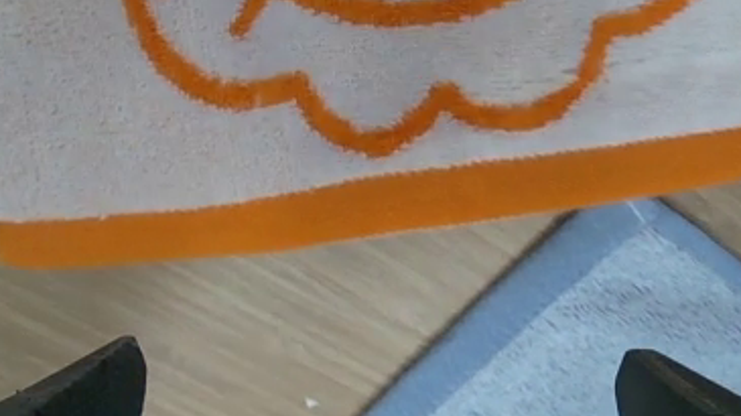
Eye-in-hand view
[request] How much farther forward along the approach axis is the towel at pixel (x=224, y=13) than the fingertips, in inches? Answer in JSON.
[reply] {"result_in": 3.2}
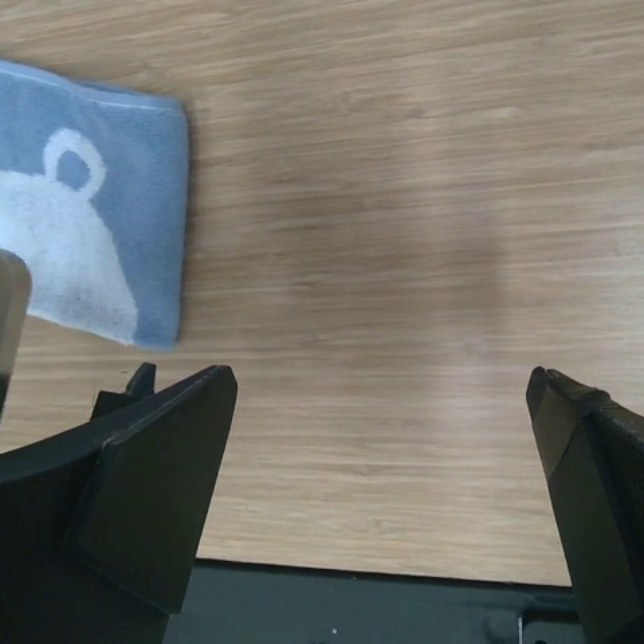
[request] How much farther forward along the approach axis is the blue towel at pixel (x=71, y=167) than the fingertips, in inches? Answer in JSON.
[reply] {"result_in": 6.0}
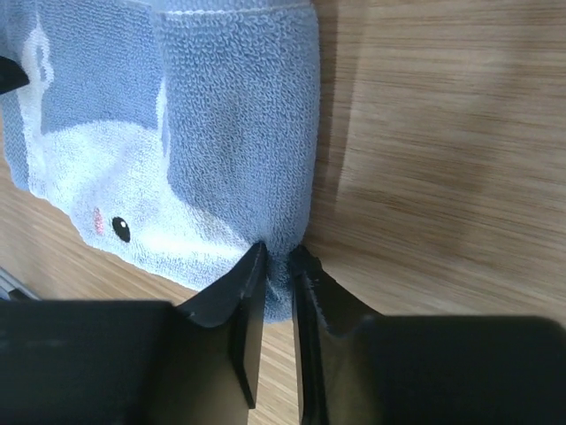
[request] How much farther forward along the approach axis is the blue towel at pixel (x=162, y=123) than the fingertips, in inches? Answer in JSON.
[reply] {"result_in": 1.9}
